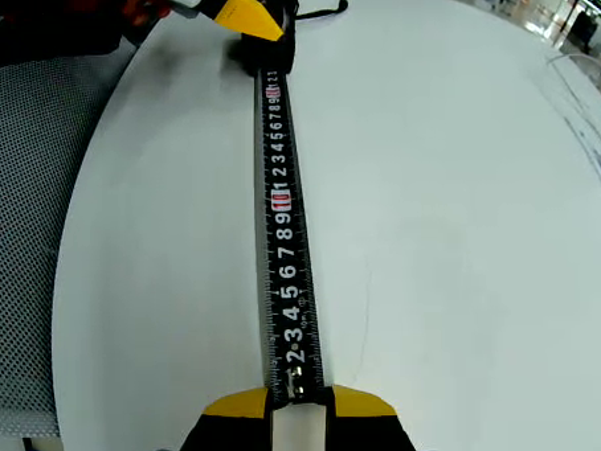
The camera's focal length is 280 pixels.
1. Estimate how far from the lens the point at x=185, y=318 is.
Somewhere near 0.136 m.
2. Does the camera see the point at x=126, y=188 at a greater distance than the point at x=240, y=292? Answer yes or no.
Yes
3. How far are the point at x=185, y=318 and the point at x=126, y=188 from each other?
Straight line: 0.106 m.
4. In this photo, does the point at x=528, y=214 lie less than 0.34 m from the point the shot was taken from? Answer yes or no.
Yes
5. What's the length of the vector from the point at x=240, y=292 to the point at x=528, y=214?
Around 0.217 m.
6. How far away from the viewer does the point at x=295, y=408 sit?
It's roughly 0.118 m from the lens.
